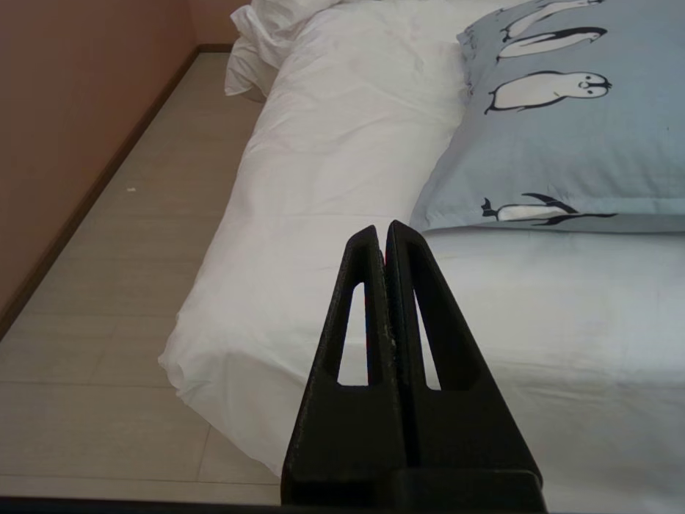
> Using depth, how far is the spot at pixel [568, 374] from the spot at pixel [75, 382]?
40.9 inches
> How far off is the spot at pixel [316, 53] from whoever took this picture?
34.9 inches
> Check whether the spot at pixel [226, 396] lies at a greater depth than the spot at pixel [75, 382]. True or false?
False
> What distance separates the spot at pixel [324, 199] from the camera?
21.6 inches
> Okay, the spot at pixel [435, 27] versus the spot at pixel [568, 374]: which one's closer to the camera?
The spot at pixel [568, 374]
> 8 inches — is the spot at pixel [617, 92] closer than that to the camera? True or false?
False
